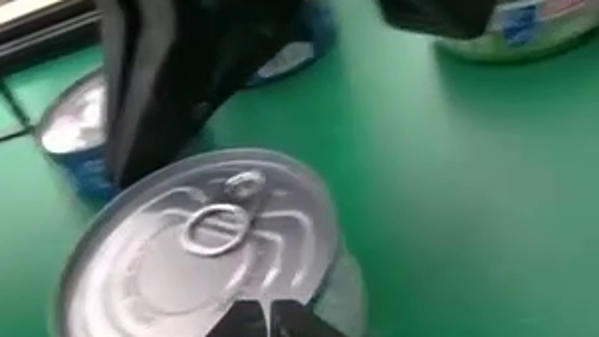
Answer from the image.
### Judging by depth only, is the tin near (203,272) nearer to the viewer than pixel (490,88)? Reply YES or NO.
YES

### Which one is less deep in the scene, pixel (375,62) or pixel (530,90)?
That would be pixel (530,90).

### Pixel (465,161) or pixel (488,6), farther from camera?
It's pixel (465,161).

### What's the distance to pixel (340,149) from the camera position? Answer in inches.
I'd say 11.6 inches.

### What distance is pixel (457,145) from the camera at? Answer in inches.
About 10.8 inches from the camera.

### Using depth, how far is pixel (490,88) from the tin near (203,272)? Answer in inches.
I'd say 7.0 inches.

